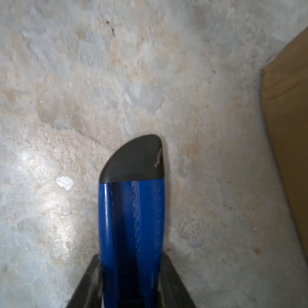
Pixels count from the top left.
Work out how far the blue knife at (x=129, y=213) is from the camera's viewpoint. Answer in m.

0.081 m

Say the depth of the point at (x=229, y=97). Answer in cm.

11.2 cm

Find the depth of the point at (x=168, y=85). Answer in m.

0.104 m

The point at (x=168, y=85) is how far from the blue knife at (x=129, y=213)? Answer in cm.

7.0 cm

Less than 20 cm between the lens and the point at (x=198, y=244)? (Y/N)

Y

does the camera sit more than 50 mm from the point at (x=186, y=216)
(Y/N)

Y

